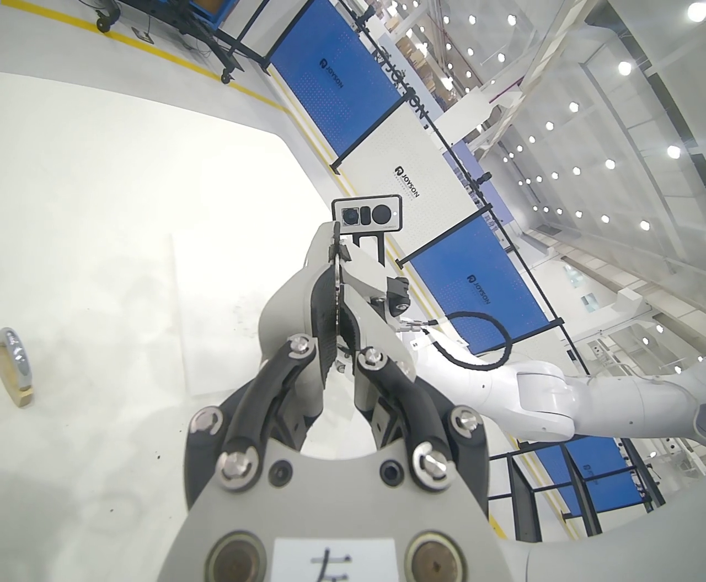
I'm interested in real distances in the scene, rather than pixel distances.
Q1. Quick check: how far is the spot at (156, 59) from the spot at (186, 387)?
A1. ~2.34 meters.

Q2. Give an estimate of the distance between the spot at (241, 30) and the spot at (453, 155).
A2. ~2.55 meters.

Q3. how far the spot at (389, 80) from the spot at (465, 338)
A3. ~3.17 meters.

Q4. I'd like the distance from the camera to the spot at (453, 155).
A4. ~2.76 meters.

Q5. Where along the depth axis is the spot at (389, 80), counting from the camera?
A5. ~2.74 meters.

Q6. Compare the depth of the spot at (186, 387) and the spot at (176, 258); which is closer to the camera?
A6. The spot at (186, 387).

